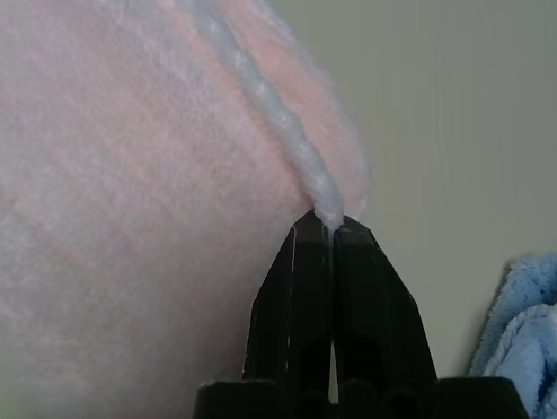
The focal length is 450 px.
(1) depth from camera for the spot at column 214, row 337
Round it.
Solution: 12cm
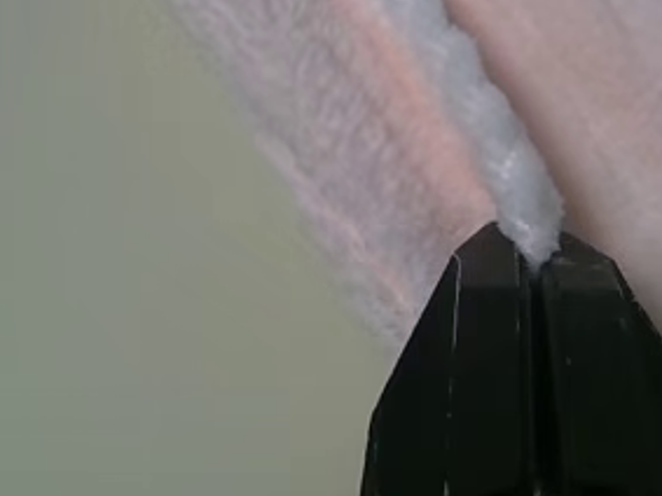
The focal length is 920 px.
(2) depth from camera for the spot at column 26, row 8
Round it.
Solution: 16cm
